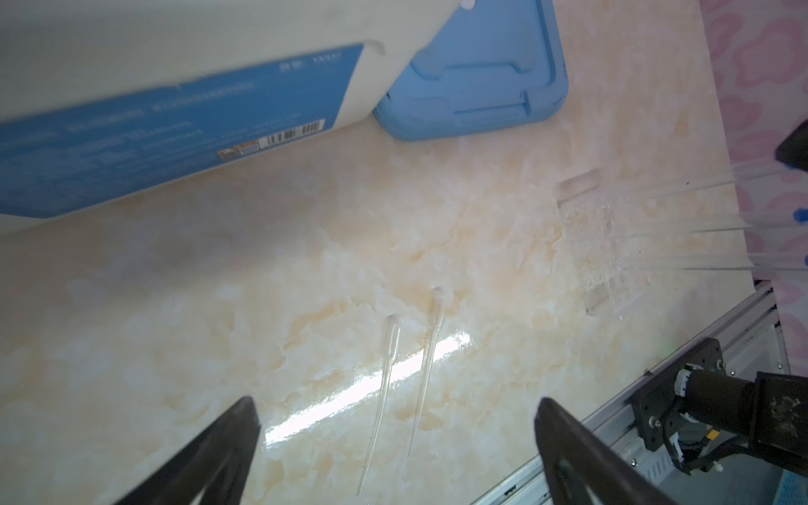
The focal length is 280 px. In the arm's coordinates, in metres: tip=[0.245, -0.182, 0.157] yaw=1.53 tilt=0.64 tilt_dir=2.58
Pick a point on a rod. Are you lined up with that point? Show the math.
Rod: pixel (428, 371)
Where the gripper would land if it went straight down: (327, 331)
Error right in the image ≈ 0.094 m
Error up in the image ≈ -0.042 m
Image right, in the arm's axes = (cos(yaw), sin(yaw)) = (cos(1.53), sin(1.53)) = (0.041, 0.999)
Image up, in the arm's axes = (-sin(yaw), cos(yaw)) = (-0.999, 0.041)
Move = error right · image right + error up · image up = 0.094 · (0.041, 0.999) + (-0.042) · (-0.999, 0.041) = (0.046, 0.092) m
New position = tip + move = (0.245, -0.182) + (0.046, 0.092) = (0.291, -0.090) m
Distance to move = √(0.046² + 0.092²) = 0.103 m
Lined up (within 0.02 m)? 0.103 ≥ 0.02, so no
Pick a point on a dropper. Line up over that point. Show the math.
Dropper: pixel (386, 376)
Where the gripper would land if it went straight down: (327, 331)
Error right in the image ≈ 0.053 m
Error up in the image ≈ -0.041 m
Image right, in the arm's axes = (cos(yaw), sin(yaw)) = (cos(1.53), sin(1.53)) = (0.041, 0.999)
Image up, in the arm's axes = (-sin(yaw), cos(yaw)) = (-0.999, 0.041)
Move = error right · image right + error up · image up = 0.053 · (0.041, 0.999) + (-0.041) · (-0.999, 0.041) = (0.043, 0.051) m
New position = tip + move = (0.245, -0.182) + (0.043, 0.051) = (0.288, -0.131) m
Distance to move = √(0.043² + 0.051²) = 0.067 m
Already lined up (within 0.02 m)? 0.067 ≥ 0.02, so no
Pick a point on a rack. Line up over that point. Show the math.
Rack: pixel (599, 257)
Where the gripper would land if it went straight down: (327, 331)
Error right in the image ≈ 0.332 m
Error up in the image ≈ 0.062 m
Image right, in the arm's axes = (cos(yaw), sin(yaw)) = (cos(1.53), sin(1.53)) = (0.041, 0.999)
Image up, in the arm's axes = (-sin(yaw), cos(yaw)) = (-0.999, 0.041)
Move = error right · image right + error up · image up = 0.332 · (0.041, 0.999) + 0.062 · (-0.999, 0.041) = (-0.048, 0.334) m
New position = tip + move = (0.245, -0.182) + (-0.048, 0.334) = (0.197, 0.152) m
Distance to move = √((-0.048)² + 0.334²) = 0.337 m
Already lined up (within 0.02 m)? 0.337 ≥ 0.02, so no
